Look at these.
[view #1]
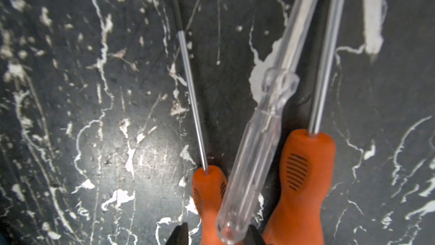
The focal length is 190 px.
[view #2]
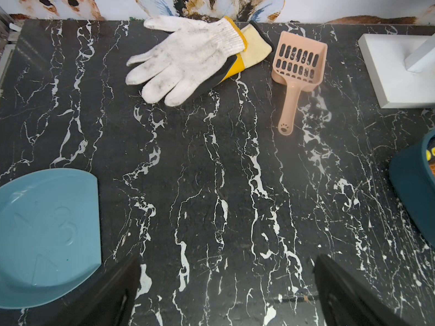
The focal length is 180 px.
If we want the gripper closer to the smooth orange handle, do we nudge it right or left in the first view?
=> right
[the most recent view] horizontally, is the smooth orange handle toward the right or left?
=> right
